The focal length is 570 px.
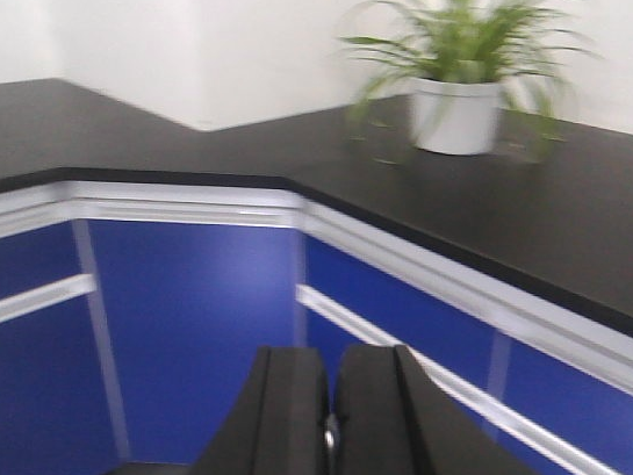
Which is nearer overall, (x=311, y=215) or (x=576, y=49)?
(x=311, y=215)

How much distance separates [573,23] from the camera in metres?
1.256

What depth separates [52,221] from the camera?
947mm

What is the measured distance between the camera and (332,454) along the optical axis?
0.284 ft

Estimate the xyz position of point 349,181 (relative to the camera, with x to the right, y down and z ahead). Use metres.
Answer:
(0.051, -0.088, 0.897)

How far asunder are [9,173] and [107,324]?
1.026ft

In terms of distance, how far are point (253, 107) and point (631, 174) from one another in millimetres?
705

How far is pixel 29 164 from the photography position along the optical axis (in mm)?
936

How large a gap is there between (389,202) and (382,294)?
137mm

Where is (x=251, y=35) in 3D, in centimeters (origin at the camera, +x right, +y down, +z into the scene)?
(-12.5, -39.1, 111.1)

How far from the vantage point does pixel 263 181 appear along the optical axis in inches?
36.20

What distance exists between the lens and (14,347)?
0.971 metres

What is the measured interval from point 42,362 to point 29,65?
867 millimetres

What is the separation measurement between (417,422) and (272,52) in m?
1.145

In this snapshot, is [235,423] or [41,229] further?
[41,229]

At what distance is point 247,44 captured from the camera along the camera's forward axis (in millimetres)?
1112

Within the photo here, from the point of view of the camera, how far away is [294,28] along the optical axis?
117.3 cm

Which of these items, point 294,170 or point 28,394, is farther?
point 28,394

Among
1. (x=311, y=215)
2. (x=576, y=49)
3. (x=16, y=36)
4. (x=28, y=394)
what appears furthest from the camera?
(x=16, y=36)

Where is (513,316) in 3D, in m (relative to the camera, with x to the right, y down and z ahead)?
(0.236, 0.095, 0.681)

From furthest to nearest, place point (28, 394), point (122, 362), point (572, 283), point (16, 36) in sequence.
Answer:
point (16, 36) → point (122, 362) → point (28, 394) → point (572, 283)

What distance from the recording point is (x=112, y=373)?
3.576ft

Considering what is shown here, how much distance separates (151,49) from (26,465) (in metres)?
0.812
